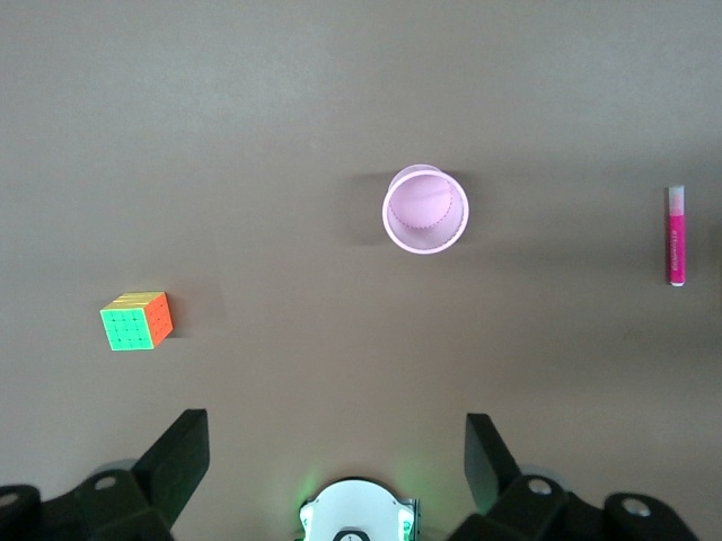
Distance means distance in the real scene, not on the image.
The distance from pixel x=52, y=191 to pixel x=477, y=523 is 669 mm.
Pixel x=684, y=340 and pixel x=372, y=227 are 461 mm apart.
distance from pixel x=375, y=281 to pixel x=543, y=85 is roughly 312 mm
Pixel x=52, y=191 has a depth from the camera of 570 mm.
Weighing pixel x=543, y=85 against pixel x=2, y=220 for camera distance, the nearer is pixel x=543, y=85.
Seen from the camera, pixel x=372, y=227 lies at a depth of 567 mm.
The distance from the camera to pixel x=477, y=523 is 86 mm.
